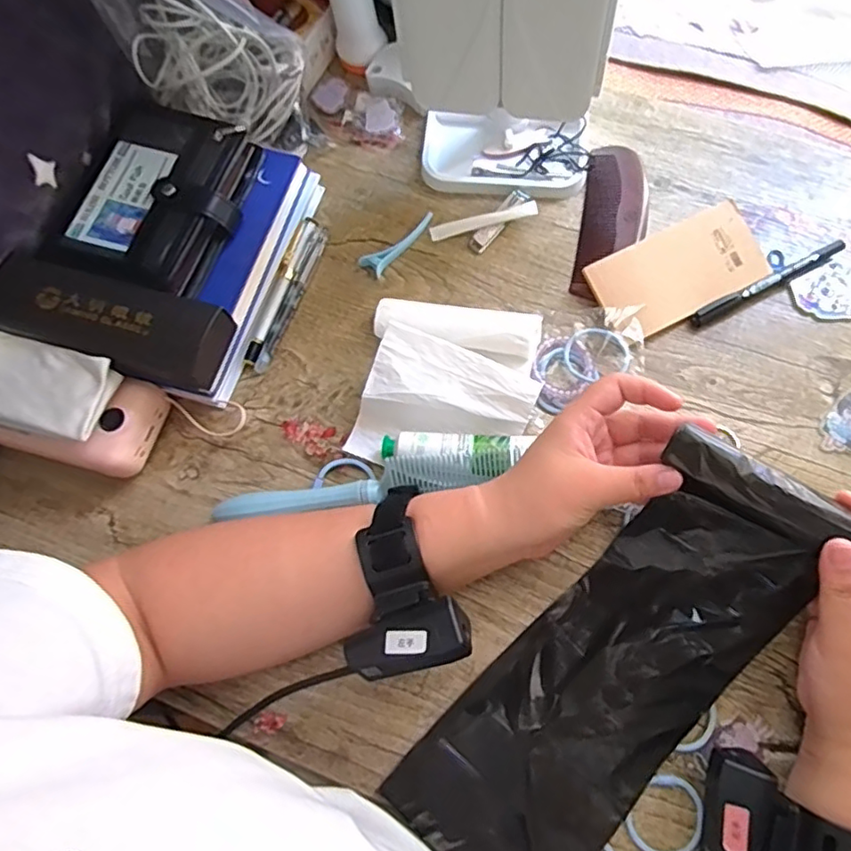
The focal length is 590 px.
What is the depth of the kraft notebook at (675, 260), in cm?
46.4
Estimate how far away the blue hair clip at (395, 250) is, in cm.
48.8
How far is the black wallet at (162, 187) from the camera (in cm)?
44.6
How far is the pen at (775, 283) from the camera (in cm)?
46.8
